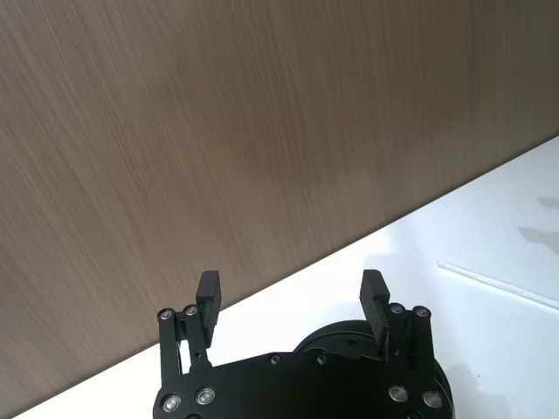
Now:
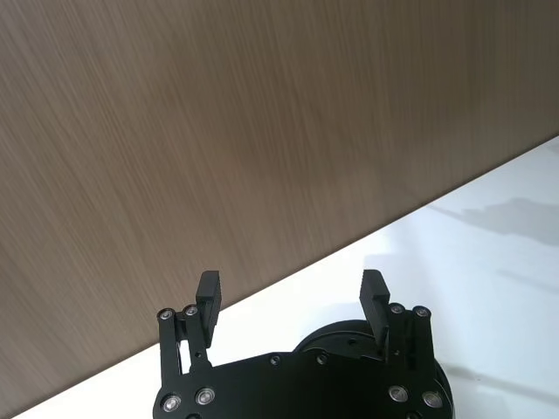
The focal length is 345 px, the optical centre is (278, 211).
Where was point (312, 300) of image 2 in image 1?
[312, 300]
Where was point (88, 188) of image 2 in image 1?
[88, 189]
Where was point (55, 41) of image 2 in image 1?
[54, 41]
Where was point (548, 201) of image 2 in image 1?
[548, 200]
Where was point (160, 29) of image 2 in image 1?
[159, 28]
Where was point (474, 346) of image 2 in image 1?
[475, 345]
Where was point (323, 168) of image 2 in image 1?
[323, 168]
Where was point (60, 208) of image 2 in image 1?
[60, 208]
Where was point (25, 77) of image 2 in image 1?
[24, 77]
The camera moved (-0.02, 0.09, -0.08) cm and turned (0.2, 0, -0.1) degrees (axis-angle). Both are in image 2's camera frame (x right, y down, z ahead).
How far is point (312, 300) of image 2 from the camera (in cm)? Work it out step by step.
Match in image 1: (312, 300)
Lens distortion: small
Without the rotation = (312, 300) rotated by (-0.2, 0, 0.1) degrees = (312, 301)
Disparity in y = 301 - 300 = 1 px, too small to triangulate
Estimated depth: about 39.0 cm
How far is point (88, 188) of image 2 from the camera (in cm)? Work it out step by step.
Match in image 1: (88, 189)
Lens distortion: small
Without the rotation = (88, 189) rotated by (-0.2, 0, 0.1) degrees = (88, 190)
Disparity in y = 190 - 188 = 2 px, too small to triangulate
Estimated depth: about 31.8 cm
